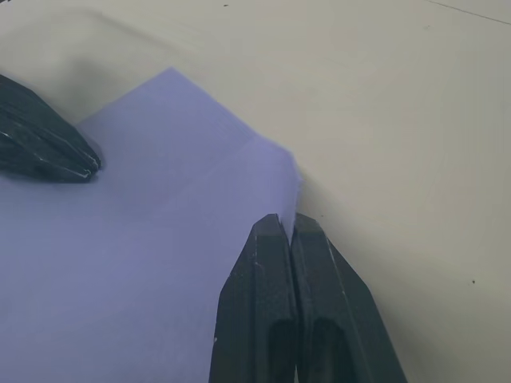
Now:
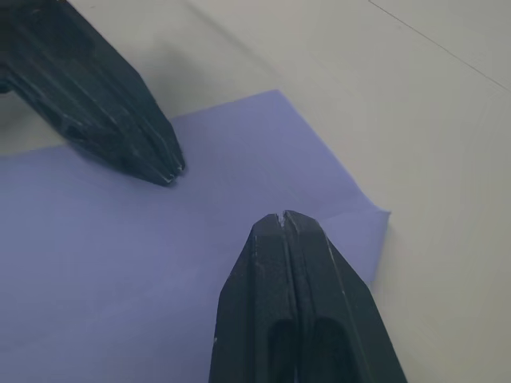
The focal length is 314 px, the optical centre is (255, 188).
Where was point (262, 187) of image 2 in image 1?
[175, 167]
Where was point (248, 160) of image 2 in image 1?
[160, 146]
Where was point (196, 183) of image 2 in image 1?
[113, 180]
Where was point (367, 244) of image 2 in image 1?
[270, 190]
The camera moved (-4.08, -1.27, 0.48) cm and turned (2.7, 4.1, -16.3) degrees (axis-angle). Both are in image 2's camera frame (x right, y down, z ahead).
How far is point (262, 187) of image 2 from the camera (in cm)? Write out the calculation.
Same point in image 1: (175, 167)
Lens distortion: small
Corrected for the turn = (175, 167) rotated by (-2.7, -4.1, 16.3) degrees = (158, 156)
Parallax in x = 158 - 262 = -104 px
Pixels from centre = 158 - 255 = -97 px
Depth = (focal length * move right - pixels from centre * move ahead) / parallax = (314 * (-4.08) - (-97) * 0.48) / (-104) = (-1281.12 - (-46.56)) / (-104) = -1234.56 / (-104) = 11.9 cm
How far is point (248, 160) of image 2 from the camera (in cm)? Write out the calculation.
Same point in image 1: (160, 146)
Lens distortion: small
Corrected for the turn = (160, 146) rotated by (-2.7, -4.1, 16.3) degrees = (150, 131)
Parallax in x = 150 - 248 = -98 px
Pixels from centre = 150 - 255 = -105 px
Depth = (focal length * move right - pixels from centre * move ahead) / parallax = (314 * (-4.08) - (-105) * 0.48) / (-98) = (-1281.12 - (-50.4)) / (-98) = -1230.72 / (-98) = 12.6 cm
